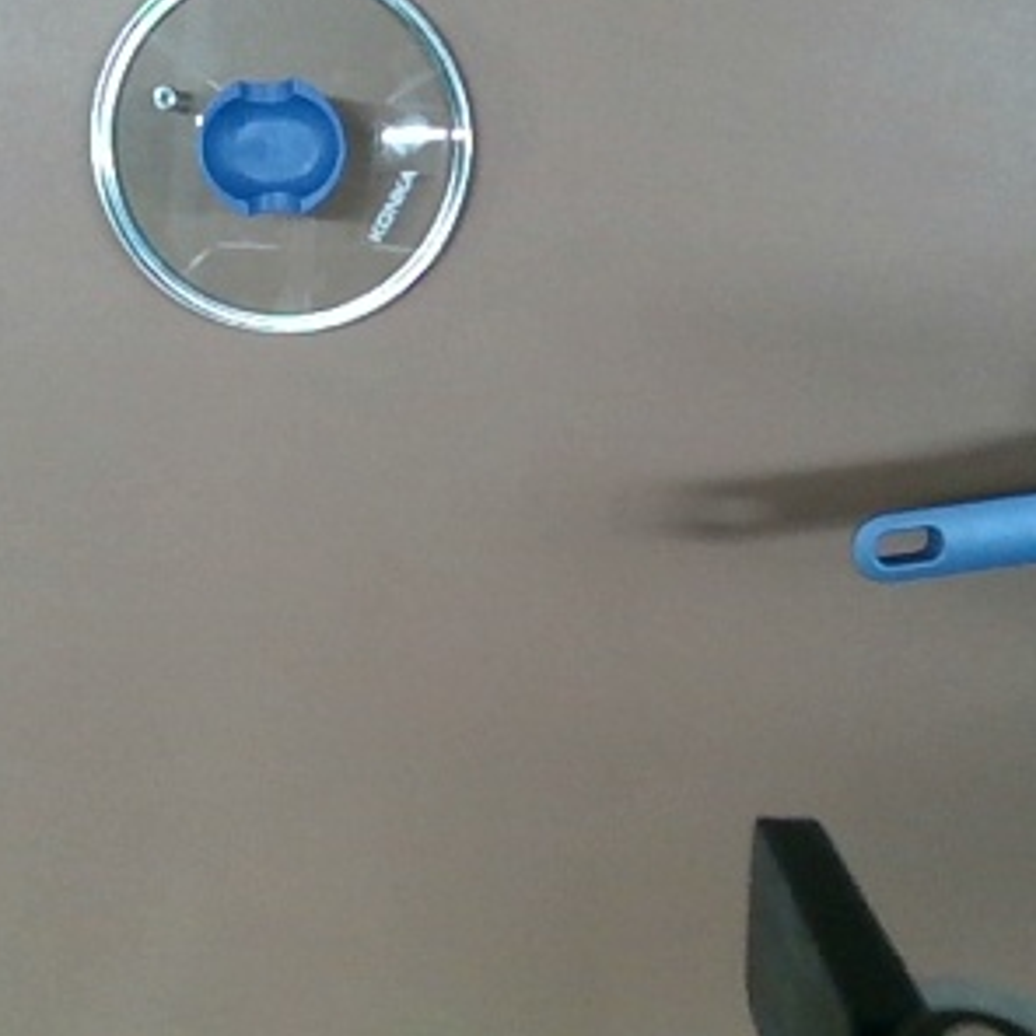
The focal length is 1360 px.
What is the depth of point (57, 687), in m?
0.671
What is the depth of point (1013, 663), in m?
0.667
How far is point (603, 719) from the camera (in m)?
0.673
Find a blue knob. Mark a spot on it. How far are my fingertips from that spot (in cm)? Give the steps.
Where the fingertips would meet: pixel (352, 895), depth ≈ 16.4 cm
Blue knob: pixel (274, 148), depth ≈ 57.1 cm
Forward = object depth − fingertip depth = 57.1 − 16.4 = 40.7 cm
Right of the fingertips ≈ -5.8 cm
Down from the fingertips ≈ -16.1 cm
Straight-line distance = √(forward² + right² + down²) = √(40.7² + (-5.8)² + (-16.1)²) = 44.2 cm
